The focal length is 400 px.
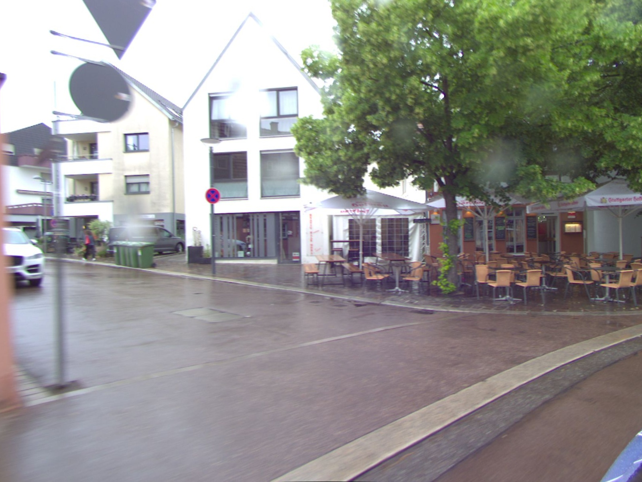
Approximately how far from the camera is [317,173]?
10852 millimetres

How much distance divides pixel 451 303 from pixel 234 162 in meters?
17.9

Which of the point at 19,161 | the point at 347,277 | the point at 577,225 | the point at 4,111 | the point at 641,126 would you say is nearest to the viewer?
the point at 4,111

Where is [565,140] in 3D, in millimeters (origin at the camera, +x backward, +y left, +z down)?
(-9420, -5903, -2330)

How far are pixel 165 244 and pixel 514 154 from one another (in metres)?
20.8

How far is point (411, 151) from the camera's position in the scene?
1120 centimetres

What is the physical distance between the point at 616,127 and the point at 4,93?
10257 mm

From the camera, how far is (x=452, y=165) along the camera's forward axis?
1024 centimetres

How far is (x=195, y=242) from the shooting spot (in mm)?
19035

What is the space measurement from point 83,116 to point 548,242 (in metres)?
19.0

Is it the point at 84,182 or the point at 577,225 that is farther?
the point at 84,182

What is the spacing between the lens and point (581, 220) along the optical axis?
16.4 metres

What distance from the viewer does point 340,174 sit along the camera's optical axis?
432 inches

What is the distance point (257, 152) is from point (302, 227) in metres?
4.04

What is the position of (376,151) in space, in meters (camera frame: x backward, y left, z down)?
(-9.54, -1.35, -2.07)

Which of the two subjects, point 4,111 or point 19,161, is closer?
point 4,111

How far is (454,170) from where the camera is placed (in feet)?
33.8

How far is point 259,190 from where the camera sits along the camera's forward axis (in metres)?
18.7

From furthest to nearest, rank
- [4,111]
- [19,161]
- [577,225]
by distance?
[19,161], [577,225], [4,111]

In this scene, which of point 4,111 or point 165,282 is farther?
point 165,282

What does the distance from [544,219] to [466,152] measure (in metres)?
13.8

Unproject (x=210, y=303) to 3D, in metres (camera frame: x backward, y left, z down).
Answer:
(-8.73, 2.40, 1.31)

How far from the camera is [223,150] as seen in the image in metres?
19.0
